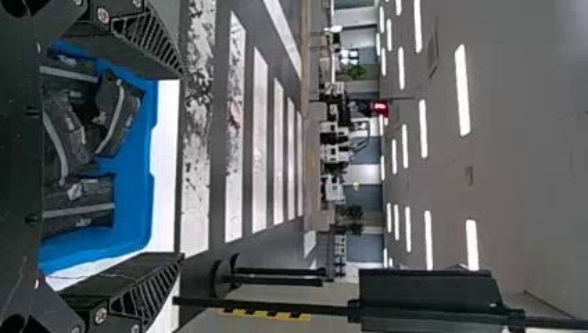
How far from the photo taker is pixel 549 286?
8.039 feet

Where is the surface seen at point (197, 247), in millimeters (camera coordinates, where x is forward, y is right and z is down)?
(2250, -727, 619)

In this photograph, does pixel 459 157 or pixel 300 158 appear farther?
pixel 300 158

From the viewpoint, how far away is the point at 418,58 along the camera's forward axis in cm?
682.9

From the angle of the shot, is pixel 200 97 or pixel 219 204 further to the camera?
pixel 219 204

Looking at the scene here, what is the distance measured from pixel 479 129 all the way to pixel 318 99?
4308mm

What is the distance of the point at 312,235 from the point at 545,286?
19.233ft

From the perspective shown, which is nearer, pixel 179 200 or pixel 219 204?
pixel 179 200

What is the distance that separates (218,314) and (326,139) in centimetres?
770.2

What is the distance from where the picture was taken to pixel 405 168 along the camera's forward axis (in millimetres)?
8508

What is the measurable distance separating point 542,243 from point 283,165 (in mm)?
3429

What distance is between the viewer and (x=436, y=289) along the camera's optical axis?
5.244 feet

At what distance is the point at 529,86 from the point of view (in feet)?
8.852

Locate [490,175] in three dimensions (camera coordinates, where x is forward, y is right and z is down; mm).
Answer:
(3479, 2288, 118)

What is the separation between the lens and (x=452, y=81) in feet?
15.356

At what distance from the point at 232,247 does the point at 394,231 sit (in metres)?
8.749

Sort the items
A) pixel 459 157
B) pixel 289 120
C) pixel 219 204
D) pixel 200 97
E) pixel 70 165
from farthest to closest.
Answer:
pixel 289 120 → pixel 459 157 → pixel 219 204 → pixel 200 97 → pixel 70 165

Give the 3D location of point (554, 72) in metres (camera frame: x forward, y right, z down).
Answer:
(2.369, 2.069, -0.739)

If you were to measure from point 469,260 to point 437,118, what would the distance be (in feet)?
8.454

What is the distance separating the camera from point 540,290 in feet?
8.447

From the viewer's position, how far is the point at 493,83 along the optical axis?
3378 millimetres

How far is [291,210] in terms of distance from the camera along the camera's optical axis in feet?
18.233

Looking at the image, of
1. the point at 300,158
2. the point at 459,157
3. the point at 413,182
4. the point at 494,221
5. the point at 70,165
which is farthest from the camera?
the point at 413,182
